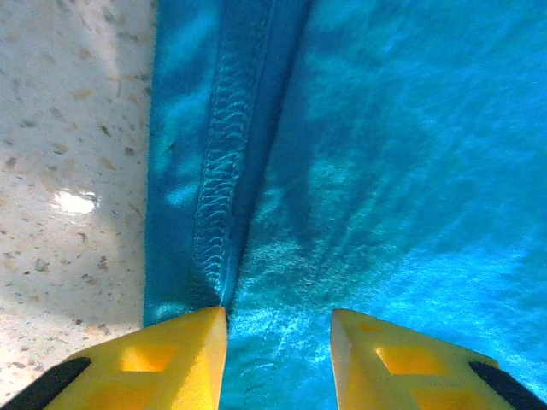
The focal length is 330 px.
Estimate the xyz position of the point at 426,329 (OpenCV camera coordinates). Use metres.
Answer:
(0.053, 0.043, 0.115)

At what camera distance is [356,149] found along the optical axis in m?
0.080

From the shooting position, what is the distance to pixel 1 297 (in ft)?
0.262

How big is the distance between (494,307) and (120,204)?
4.74 inches

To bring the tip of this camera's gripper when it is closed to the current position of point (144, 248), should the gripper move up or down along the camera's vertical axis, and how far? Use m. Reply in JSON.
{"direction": "up", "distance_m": 0.023}

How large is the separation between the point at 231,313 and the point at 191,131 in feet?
0.175

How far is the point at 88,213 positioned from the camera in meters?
0.075

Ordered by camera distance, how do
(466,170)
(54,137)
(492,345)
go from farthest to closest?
(492,345) → (466,170) → (54,137)

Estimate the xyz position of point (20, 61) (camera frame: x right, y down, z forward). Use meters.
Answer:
(-0.046, -0.026, 0.060)

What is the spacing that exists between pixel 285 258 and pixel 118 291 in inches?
1.76

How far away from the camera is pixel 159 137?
0.230 ft

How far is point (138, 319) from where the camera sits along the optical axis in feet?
0.300

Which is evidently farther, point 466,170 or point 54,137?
point 466,170

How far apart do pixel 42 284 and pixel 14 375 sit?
0.033 metres

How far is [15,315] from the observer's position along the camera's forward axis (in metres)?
0.083

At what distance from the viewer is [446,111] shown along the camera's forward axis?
80 millimetres

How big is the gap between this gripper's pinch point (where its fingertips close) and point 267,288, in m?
0.011

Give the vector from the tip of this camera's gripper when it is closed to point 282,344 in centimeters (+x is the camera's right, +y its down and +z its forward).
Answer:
(0.2, 1.1, 1.4)

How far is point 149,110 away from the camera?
0.223 feet

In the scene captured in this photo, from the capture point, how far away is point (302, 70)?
7.0 cm

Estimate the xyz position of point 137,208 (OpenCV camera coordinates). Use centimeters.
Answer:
(-3.2, 0.1, 7.7)

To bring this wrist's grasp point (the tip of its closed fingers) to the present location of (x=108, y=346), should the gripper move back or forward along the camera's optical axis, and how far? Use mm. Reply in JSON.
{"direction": "back", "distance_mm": 25}

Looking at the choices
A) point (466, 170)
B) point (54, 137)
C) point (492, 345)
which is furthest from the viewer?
point (492, 345)

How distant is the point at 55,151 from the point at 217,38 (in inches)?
1.58

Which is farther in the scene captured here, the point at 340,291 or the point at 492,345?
the point at 492,345

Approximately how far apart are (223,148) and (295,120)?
1.7 centimetres

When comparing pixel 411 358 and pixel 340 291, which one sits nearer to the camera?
pixel 411 358
